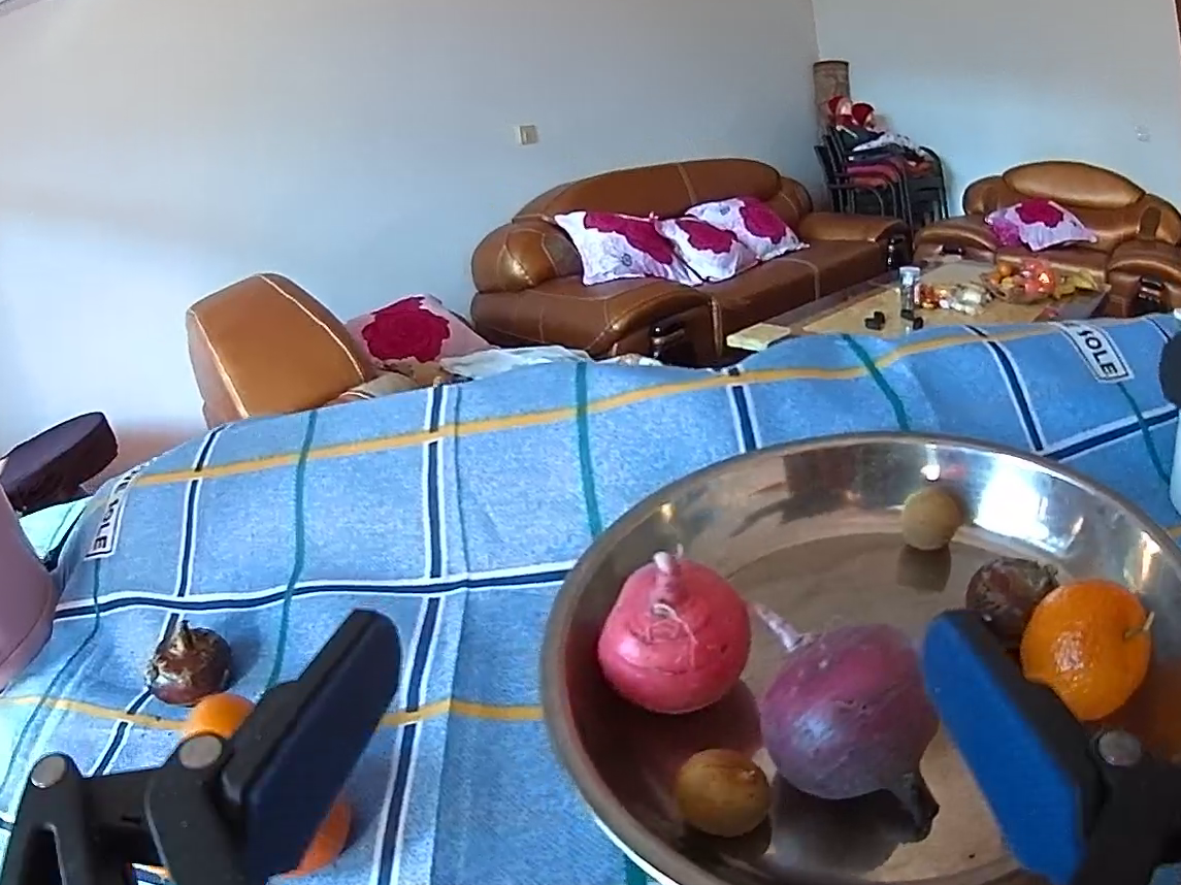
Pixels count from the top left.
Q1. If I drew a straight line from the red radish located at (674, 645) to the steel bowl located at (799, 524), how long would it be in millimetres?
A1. roughly 117 millimetres

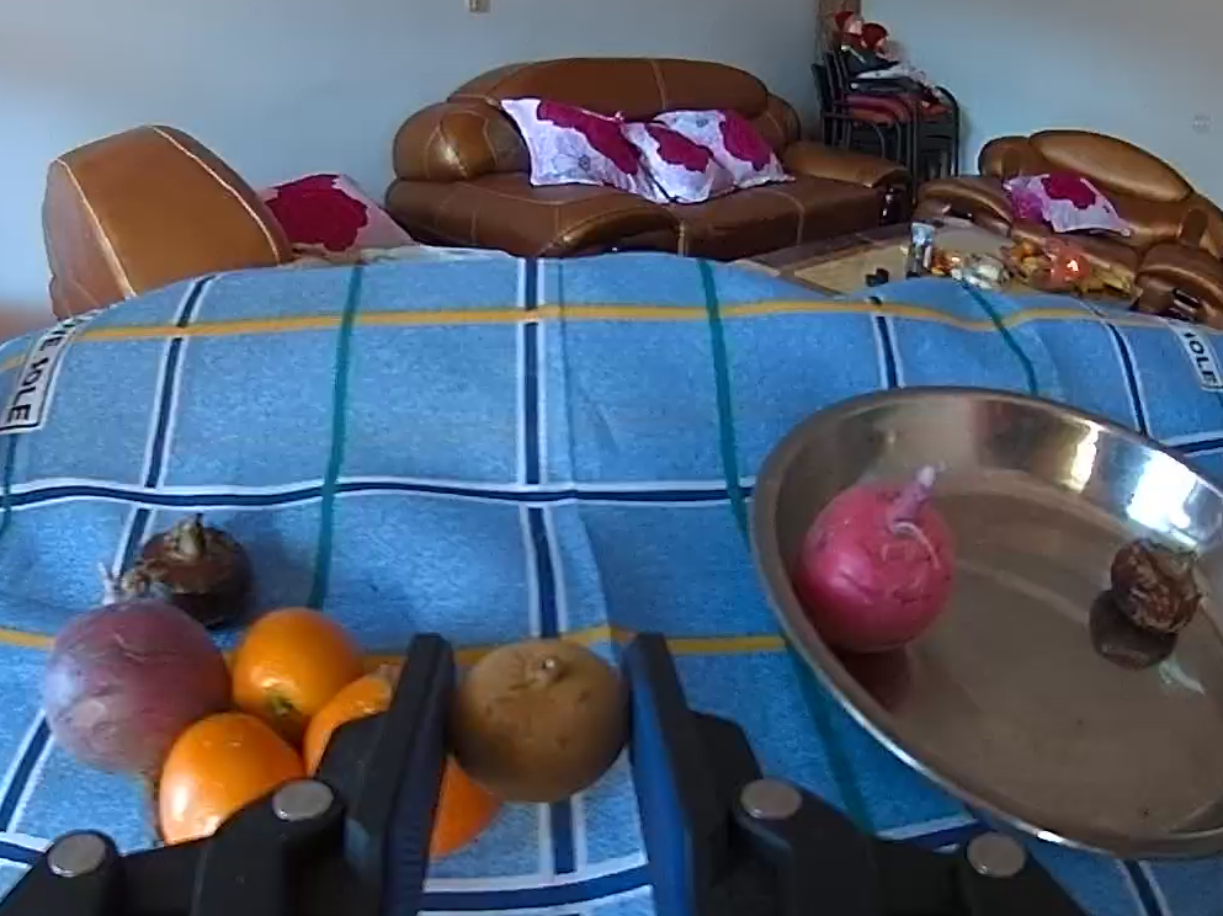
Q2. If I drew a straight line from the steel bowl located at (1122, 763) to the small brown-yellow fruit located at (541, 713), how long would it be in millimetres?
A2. roughly 198 millimetres

